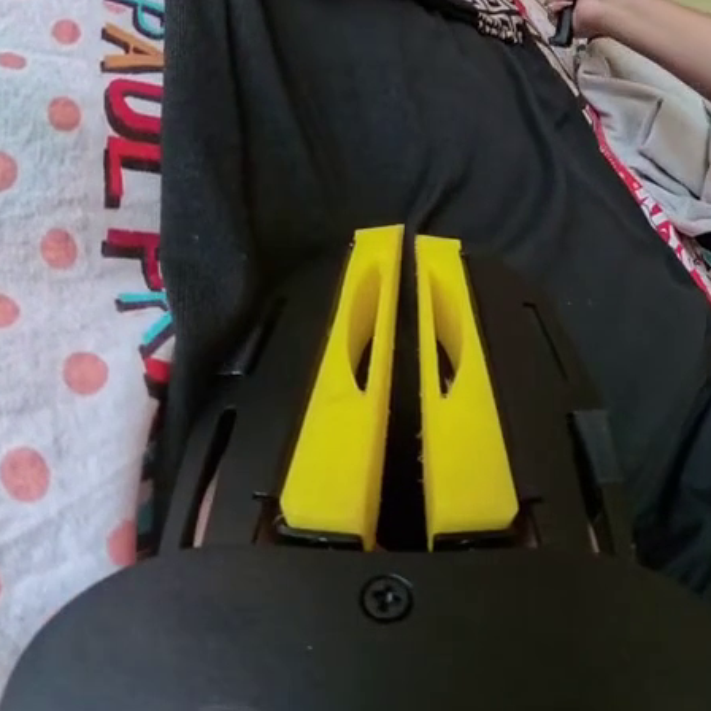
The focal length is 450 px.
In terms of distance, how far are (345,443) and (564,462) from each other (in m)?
0.037

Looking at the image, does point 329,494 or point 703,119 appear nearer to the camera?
point 329,494

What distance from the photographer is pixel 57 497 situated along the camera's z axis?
6.2 cm

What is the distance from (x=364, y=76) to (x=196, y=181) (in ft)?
0.364

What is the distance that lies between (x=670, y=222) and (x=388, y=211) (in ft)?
1.353

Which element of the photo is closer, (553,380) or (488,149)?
(553,380)

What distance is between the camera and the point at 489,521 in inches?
2.62

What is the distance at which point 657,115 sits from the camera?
41.4 cm

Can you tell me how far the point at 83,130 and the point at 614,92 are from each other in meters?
0.587

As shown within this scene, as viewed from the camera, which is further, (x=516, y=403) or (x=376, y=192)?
(x=376, y=192)

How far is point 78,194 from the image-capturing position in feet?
0.257

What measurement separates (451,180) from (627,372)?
12.7cm

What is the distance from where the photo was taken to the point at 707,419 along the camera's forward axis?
17.16 inches

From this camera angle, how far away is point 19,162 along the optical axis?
70 mm

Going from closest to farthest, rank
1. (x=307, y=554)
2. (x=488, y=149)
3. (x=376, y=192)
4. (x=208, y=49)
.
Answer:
(x=307, y=554)
(x=208, y=49)
(x=376, y=192)
(x=488, y=149)

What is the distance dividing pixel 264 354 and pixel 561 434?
5.9 cm

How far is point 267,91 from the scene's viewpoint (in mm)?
117

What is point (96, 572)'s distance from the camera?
63 millimetres

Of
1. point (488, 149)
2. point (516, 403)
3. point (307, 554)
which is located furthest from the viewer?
point (488, 149)

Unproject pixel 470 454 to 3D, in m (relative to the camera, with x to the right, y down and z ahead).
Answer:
(0.019, 0.017, 0.075)

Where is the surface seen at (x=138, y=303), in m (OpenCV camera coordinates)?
(-0.043, -0.008, 0.083)

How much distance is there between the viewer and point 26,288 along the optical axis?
6.8cm

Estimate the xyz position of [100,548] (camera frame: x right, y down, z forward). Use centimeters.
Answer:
(-4.1, 3.3, 6.5)
